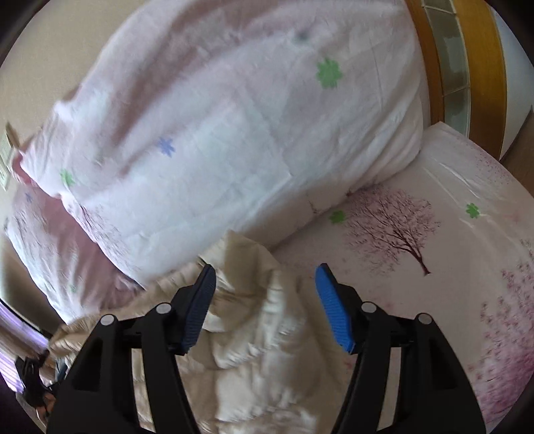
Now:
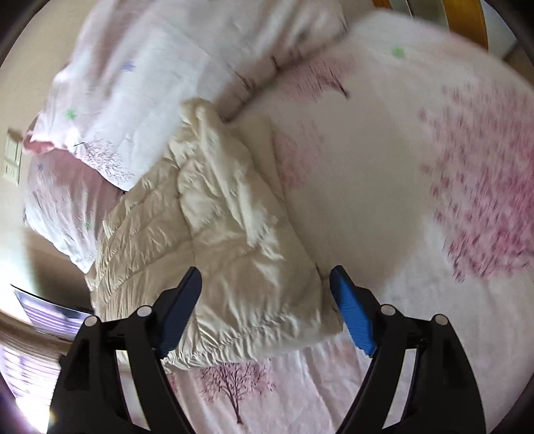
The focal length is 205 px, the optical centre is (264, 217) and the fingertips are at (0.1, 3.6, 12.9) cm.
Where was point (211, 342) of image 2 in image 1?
out of view
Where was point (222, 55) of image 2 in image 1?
[307, 181]
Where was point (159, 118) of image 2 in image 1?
[192, 233]
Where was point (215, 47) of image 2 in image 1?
[304, 168]
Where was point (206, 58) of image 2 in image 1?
[287, 180]
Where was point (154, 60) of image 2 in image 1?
[209, 157]
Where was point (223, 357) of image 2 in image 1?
out of view
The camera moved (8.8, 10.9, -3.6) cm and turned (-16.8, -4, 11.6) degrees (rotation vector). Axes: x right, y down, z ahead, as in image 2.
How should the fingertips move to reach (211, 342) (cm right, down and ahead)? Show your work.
Match in image 1: out of view, so can't triangulate
Estimated depth ≈ 13.2 cm
Right of the camera ≈ -4.0 cm
Down from the camera ≈ 9.5 cm
From the fingertips = (right, down, depth) - fingertips = (-4.0, 9.5, 13.2) - (0.1, 3.6, 12.9) = (-4.1, 5.9, 0.3) cm
Would closing now pinch that exact spot? no
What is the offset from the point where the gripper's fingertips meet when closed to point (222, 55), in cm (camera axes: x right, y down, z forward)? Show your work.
Match in image 1: (307, 181)
Lens distortion: too large to triangulate
Estimated depth ≈ 19.0 cm
Right of the camera ≈ -5.2 cm
Down from the camera ≈ -20.1 cm
From the fingertips = (right, down, depth) - fingertips = (-5.2, -20.1, 19.0) - (0.1, 3.6, 12.9) = (-5.3, -23.7, 6.1) cm
Would closing now pinch that exact spot? no
